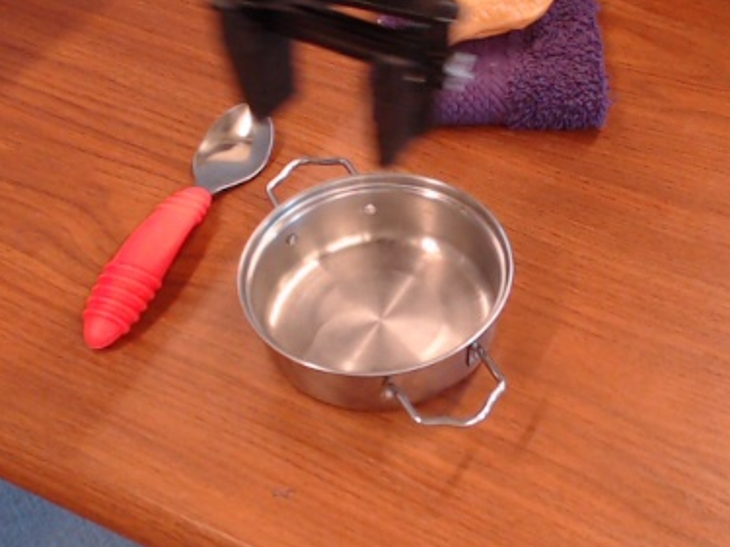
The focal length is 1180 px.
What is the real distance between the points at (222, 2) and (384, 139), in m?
0.071
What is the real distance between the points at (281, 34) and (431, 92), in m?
0.060
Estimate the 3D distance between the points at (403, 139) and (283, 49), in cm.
6.3
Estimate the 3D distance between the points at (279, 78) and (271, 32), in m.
0.021
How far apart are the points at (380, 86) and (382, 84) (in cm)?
0.1
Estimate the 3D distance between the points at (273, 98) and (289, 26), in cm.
3.7
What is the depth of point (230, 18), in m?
0.402
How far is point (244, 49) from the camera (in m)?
0.408
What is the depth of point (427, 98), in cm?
41.3
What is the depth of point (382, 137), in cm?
40.2
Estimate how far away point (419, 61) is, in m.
0.381
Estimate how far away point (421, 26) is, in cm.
38.2
